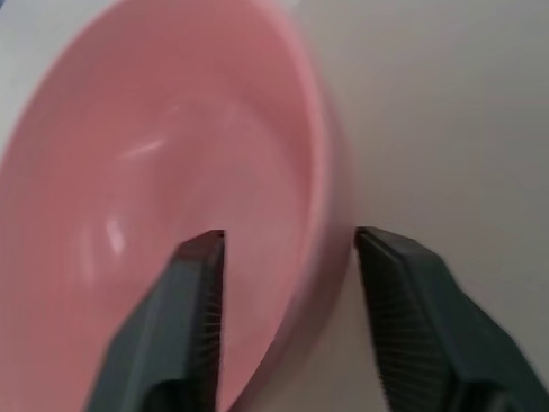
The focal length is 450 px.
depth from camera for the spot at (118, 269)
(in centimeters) 17.1 cm
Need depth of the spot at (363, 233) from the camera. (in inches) 3.7 in
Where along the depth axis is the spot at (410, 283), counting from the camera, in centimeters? 7.5 cm
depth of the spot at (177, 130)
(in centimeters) 16.8 cm
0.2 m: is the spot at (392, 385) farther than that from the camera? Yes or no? No
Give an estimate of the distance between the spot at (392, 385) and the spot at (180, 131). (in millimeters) 119 mm
